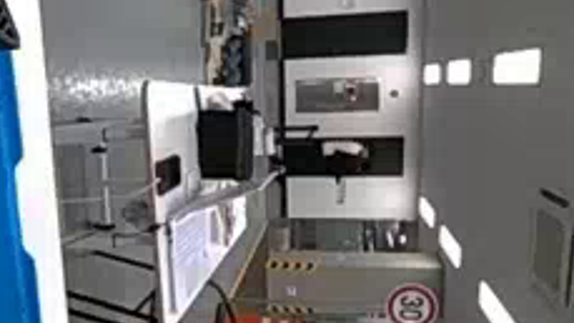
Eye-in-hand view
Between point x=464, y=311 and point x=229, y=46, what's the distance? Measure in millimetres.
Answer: Roughly 4237 millimetres.
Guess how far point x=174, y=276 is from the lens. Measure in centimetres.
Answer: Roughly 129.0 centimetres.
